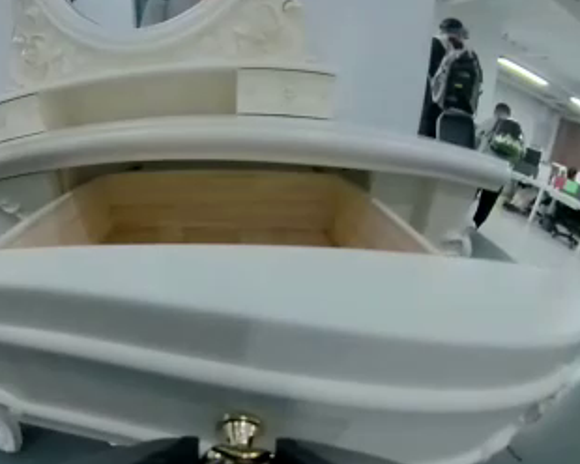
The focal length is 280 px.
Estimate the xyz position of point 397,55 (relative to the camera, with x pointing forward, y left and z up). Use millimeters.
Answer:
(636, -256, 417)

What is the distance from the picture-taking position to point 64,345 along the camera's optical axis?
78mm

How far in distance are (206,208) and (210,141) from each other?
4.55 inches

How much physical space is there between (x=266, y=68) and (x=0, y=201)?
1.428ft

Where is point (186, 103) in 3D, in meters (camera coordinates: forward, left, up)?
(0.554, 0.203, 0.272)

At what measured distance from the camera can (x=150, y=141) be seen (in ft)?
0.726

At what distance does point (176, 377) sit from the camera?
8.2 centimetres

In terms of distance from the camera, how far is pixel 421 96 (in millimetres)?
690

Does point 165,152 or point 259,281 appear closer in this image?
point 259,281

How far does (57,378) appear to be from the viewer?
0.082 metres

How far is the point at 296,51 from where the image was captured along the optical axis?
0.561m

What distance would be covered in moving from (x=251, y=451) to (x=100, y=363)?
6.6 centimetres

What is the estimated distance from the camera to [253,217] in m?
0.340

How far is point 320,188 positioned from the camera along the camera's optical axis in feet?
1.094

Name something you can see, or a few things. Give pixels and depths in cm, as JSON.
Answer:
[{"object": "brass knob", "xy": [240, 455], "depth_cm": 7.9}]

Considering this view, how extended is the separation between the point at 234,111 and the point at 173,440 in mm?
586

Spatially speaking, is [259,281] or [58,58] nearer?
[259,281]

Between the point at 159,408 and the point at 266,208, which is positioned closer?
the point at 159,408
